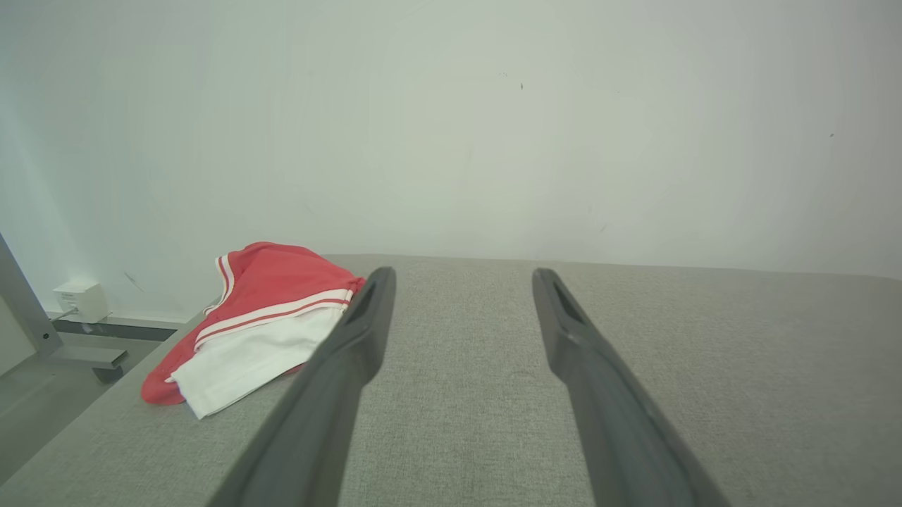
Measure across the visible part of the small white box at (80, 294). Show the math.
Real size ≈ 11.7 cm
Edges: (73, 279), (93, 323)
Size in pixels = √((93 - 73)² + (323 - 279)²) = 48 px
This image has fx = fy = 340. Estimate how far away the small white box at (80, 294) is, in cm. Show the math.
Depth = focal length · real size / size in pixels = 340 · 11.7 / 48 = 82.9 cm
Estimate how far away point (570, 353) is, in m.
0.082
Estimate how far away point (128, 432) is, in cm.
24.7
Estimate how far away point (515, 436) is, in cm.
23.6
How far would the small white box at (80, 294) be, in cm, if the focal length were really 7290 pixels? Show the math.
Depth = focal length · real size / size in pixels = 7290 · 11.7 / 48 = 1776.9 cm
